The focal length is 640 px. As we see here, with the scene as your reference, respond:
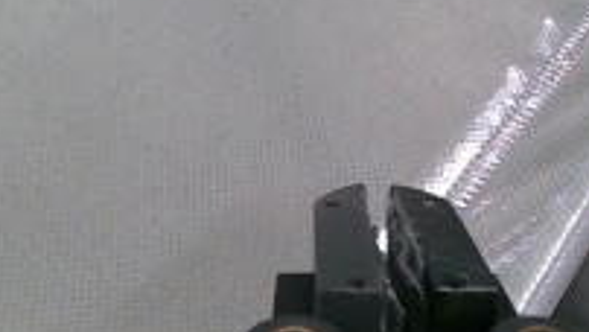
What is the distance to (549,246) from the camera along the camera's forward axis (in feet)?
0.325

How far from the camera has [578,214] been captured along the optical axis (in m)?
0.116

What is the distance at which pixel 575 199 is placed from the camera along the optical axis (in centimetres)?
11.9

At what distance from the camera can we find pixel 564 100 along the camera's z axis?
14.0 centimetres

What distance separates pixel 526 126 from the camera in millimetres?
138

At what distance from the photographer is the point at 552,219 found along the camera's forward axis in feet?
0.371

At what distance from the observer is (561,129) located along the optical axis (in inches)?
5.25

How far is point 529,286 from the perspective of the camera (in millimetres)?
93
